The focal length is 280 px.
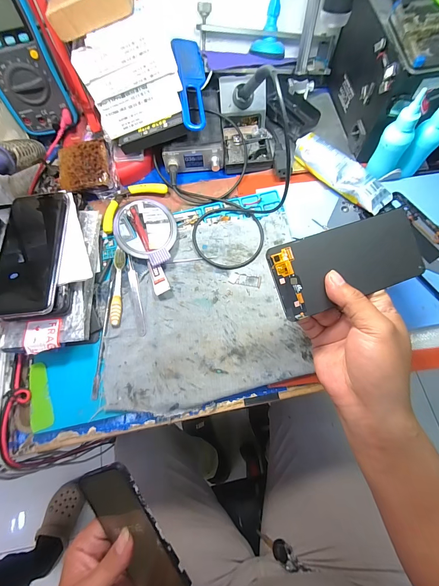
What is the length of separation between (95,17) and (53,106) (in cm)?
15.9

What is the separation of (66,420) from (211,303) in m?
0.210

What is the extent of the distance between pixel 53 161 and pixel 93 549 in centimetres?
49.3

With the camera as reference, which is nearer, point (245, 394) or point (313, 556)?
point (245, 394)

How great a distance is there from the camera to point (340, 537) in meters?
0.421

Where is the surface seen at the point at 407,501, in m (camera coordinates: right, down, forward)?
(0.164, 0.182, 0.243)

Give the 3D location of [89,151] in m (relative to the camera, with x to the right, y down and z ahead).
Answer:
(-0.181, -0.198, 0.389)

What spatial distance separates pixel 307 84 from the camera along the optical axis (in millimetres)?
447

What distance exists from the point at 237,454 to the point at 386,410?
0.917m

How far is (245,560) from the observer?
44.9cm

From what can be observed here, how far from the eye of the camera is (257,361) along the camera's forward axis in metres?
0.322

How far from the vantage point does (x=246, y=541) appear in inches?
19.84

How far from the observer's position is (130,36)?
0.981ft

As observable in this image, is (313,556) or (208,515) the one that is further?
(208,515)

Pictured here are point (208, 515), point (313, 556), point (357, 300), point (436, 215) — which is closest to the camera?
point (357, 300)

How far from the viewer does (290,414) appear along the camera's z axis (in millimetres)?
545

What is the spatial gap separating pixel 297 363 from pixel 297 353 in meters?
0.012

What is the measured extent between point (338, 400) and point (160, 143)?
38.9cm

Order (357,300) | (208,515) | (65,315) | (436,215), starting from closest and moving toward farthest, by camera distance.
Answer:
(357,300) < (65,315) < (436,215) < (208,515)

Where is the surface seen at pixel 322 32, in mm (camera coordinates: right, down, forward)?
(167, -425, 454)

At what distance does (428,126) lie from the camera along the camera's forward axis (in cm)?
34.0

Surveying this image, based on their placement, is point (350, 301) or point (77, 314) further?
point (77, 314)

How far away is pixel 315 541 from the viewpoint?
43.4 cm
